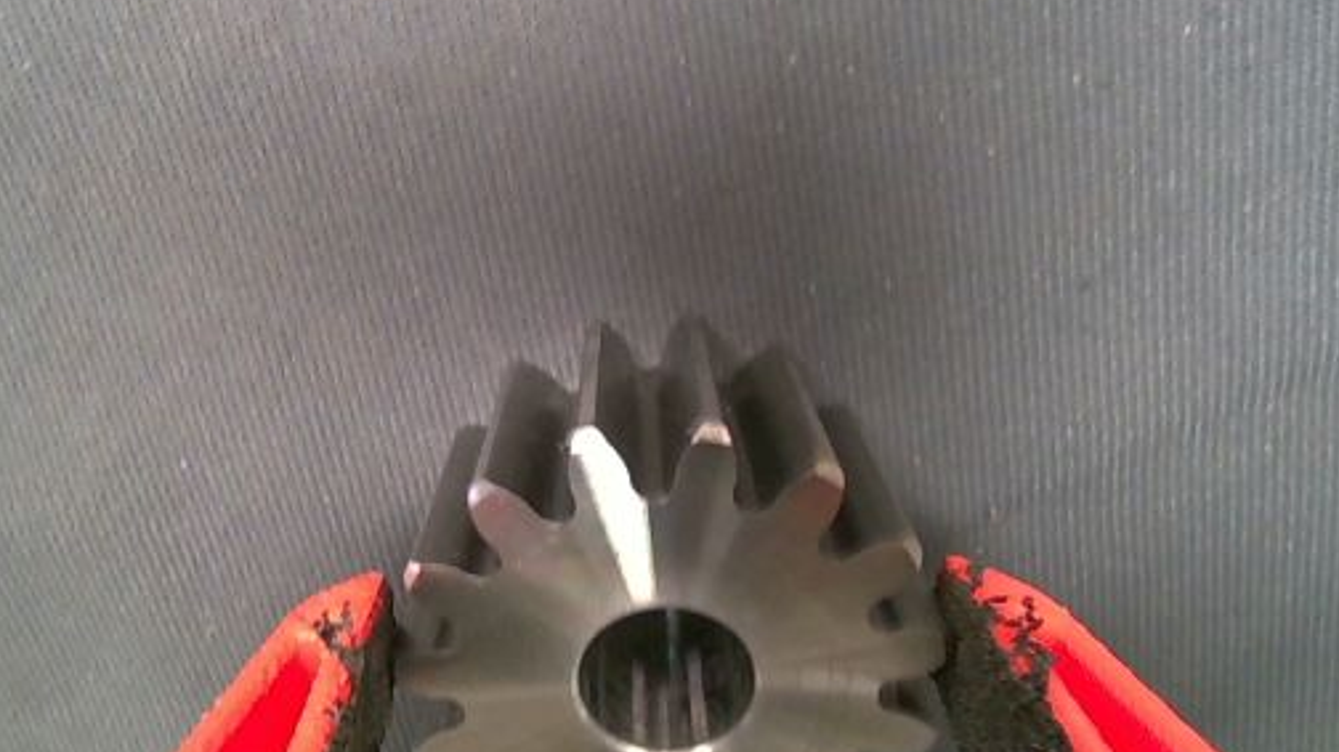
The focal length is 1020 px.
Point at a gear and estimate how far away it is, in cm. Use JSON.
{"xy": [591, 620], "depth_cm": 8.2}
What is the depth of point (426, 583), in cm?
8.1
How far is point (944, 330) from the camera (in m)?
0.105
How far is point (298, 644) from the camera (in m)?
0.081
